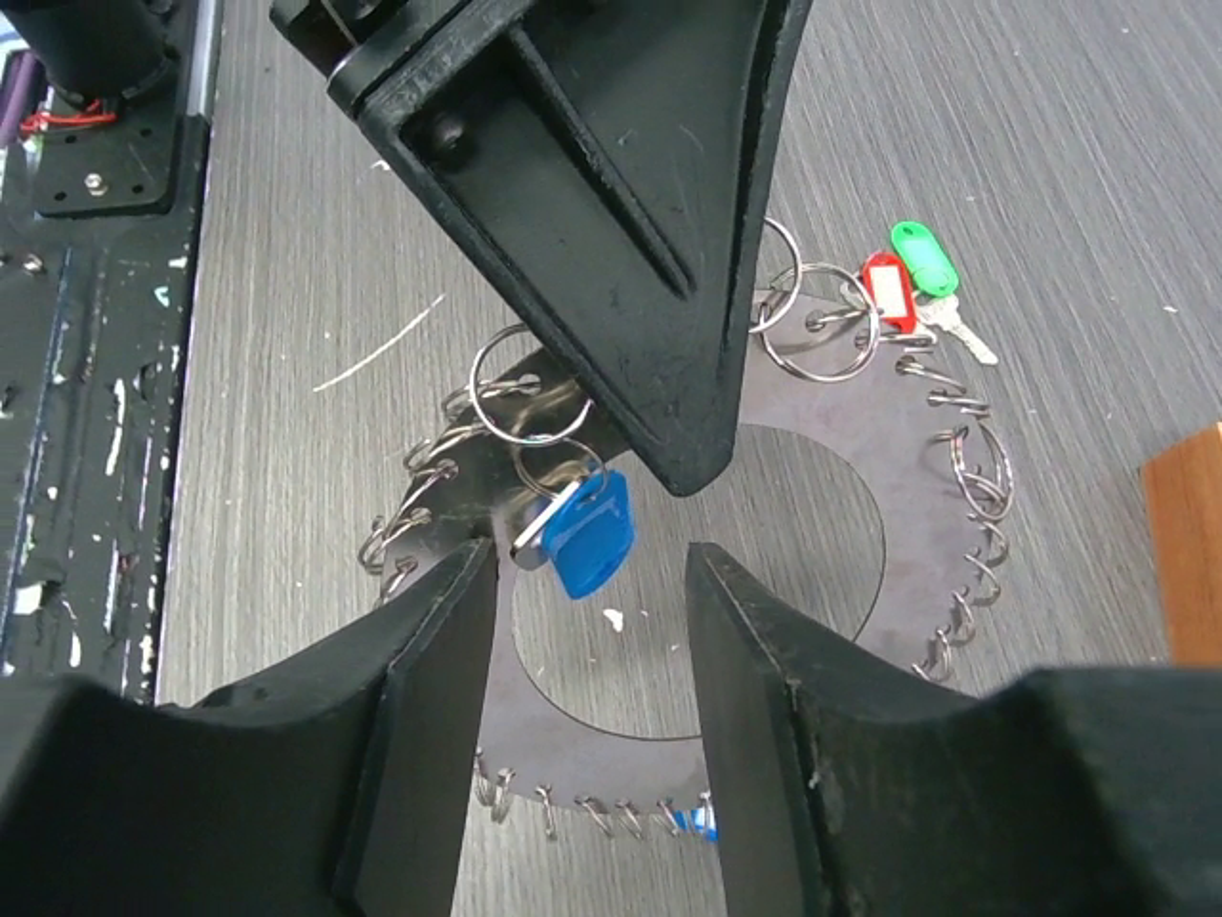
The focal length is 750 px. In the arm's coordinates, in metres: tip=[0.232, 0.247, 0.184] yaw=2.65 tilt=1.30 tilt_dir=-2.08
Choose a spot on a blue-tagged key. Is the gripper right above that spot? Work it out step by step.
Blue-tagged key: pixel (587, 535)
Spot straight below the gripper: (589, 556)
Error right in the image ≈ -0.001 m
Error up in the image ≈ 0.002 m
Image right, in the arm's axes = (cos(yaw), sin(yaw)) = (cos(2.65), sin(2.65)) = (-0.882, 0.472)
Image up, in the arm's axes = (-sin(yaw), cos(yaw)) = (-0.472, -0.882)
Move = error right × image right + error up × image up = -0.001 × (-0.882, 0.472) + 0.002 × (-0.472, -0.882) = (0.000, -0.002) m
Target = tip + move = (0.232, 0.247) + (0.000, -0.002) = (0.232, 0.245) m
Length of the move = √(0.000² + (-0.002)²) = 0.002 m
Lined up (within 0.02 m)? 0.002 < 0.02, so yes
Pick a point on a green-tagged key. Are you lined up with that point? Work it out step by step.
Green-tagged key: pixel (913, 243)
Spot straight below the gripper: (589, 556)
Error right in the image ≈ 0.171 m
Error up in the image ≈ 0.220 m
Image right, in the arm's axes = (cos(yaw), sin(yaw)) = (cos(2.65), sin(2.65)) = (-0.882, 0.472)
Image up, in the arm's axes = (-sin(yaw), cos(yaw)) = (-0.472, -0.882)
Move = error right × image right + error up × image up = 0.171 × (-0.882, 0.472) + 0.220 × (-0.472, -0.882) = (-0.255, -0.113) m
Target = tip + move = (0.232, 0.247) + (-0.255, -0.113) = (-0.023, 0.134) m
Length of the move = √((-0.255)² + (-0.113)²) = 0.279 m
Lined up (within 0.02 m)? 0.279 ≥ 0.02, so no
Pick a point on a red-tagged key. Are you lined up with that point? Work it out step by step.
Red-tagged key: pixel (884, 276)
Spot straight below the gripper: (589, 556)
Error right in the image ≈ 0.152 m
Error up in the image ≈ 0.198 m
Image right, in the arm's axes = (cos(yaw), sin(yaw)) = (cos(2.65), sin(2.65)) = (-0.882, 0.472)
Image up, in the arm's axes = (-sin(yaw), cos(yaw)) = (-0.472, -0.882)
Move = error right × image right + error up × image up = 0.152 × (-0.882, 0.472) + 0.198 × (-0.472, -0.882) = (-0.228, -0.103) m
Target = tip + move = (0.232, 0.247) + (-0.228, -0.103) = (0.004, 0.144) m
Length of the move = √((-0.228)² + (-0.103)²) = 0.250 m
Lined up (within 0.02 m)? 0.250 ≥ 0.02, so no
